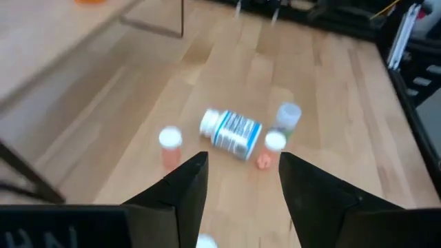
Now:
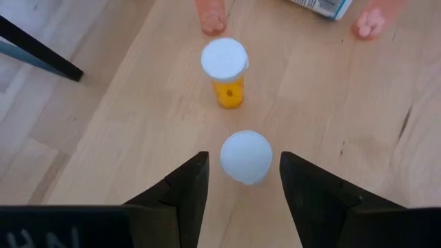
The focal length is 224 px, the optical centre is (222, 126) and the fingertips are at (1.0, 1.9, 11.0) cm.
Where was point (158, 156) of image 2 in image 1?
out of view
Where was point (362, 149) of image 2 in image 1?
[270, 241]
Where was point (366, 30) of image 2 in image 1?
[263, 165]
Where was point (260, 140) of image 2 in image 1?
[209, 241]
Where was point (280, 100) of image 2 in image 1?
[218, 213]
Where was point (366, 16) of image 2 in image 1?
[261, 157]
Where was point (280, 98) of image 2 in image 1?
[217, 212]
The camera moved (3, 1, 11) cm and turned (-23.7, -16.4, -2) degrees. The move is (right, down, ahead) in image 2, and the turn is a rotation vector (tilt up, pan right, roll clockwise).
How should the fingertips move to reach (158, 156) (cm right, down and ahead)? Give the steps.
Match in image 1: out of view, so can't triangulate
Depth ≈ 17.6 cm
Right of the camera = (x − centre x) × depth / focal length = (158 − 222) × 17.6 / 224 = -5.0 cm
Down from the camera = (y − centre y) × depth / focal length = (156 − 126) × 17.6 / 224 = 2.4 cm
Offset = (right, down, depth) − fingertips = (-5.0, 2.4, 17.6) − (1.0, 1.9, 11.0) = (-6.0, 0.5, 6.6) cm
Between the fingers? no
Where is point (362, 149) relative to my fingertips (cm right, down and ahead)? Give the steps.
Match in image 1: (270, 241)
Lens distortion: small
Without the rotation = (270, 241) rotated by (23.7, 16.4, 2) degrees = (331, 147)
Disparity in x = 331 − 362 = -31 px
Pixels from centre = 331 − 222 = 109 px
Depth = (focal length × move right − pixels from centre × move ahead) / disparity = (224 × 3 − 109 × 11) / (-31) = (672 − 1199) / (-31) = -527 / (-31) = 17.0 cm
Right of the camera = (x − centre x) × depth / focal length = (362 − 222) × 17.0 / 224 = 10.6 cm
Down from the camera = (y − centre y) × depth / focal length = (149 − 126) × 17.0 / 224 = 1.7 cm
Offset = (right, down, depth) − fingertips = (10.6, 1.7, 17.0) − (1.0, 1.9, 11.0) = (9.6, -0.2, 6.0) cm
Between the fingers? no
